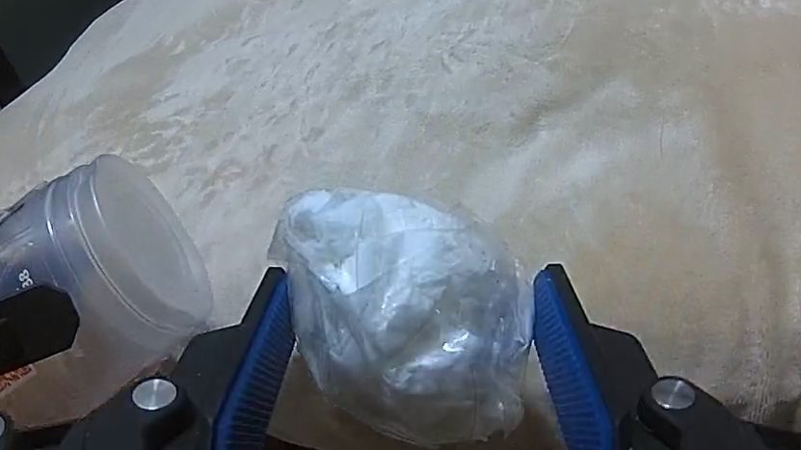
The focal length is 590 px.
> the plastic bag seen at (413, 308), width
Around 4.7 centimetres.
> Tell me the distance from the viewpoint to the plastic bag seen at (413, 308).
Around 9.7 centimetres.
